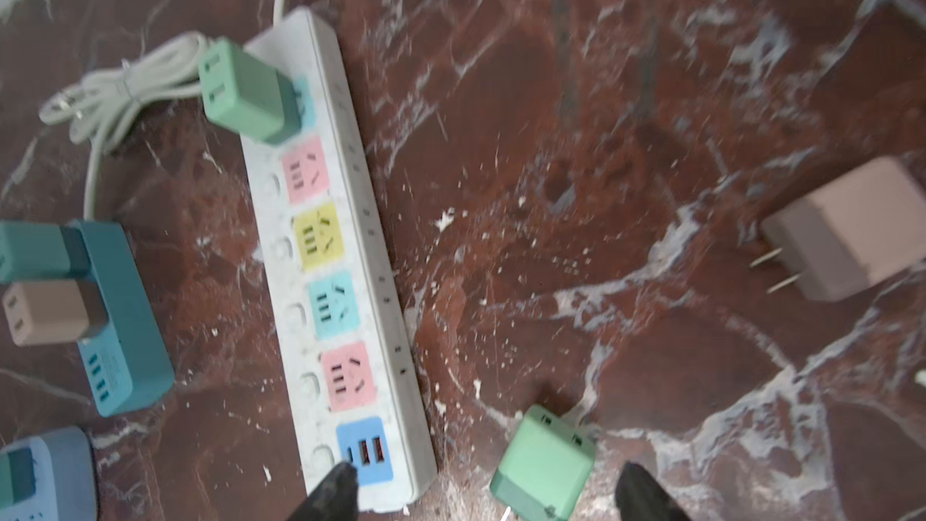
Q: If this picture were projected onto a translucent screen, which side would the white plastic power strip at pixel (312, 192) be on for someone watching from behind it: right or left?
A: Right.
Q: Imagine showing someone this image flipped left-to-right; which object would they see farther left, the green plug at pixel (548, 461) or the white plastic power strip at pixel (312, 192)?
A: The green plug.
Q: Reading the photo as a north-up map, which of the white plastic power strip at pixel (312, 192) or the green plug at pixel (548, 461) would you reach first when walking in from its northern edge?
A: The white plastic power strip.
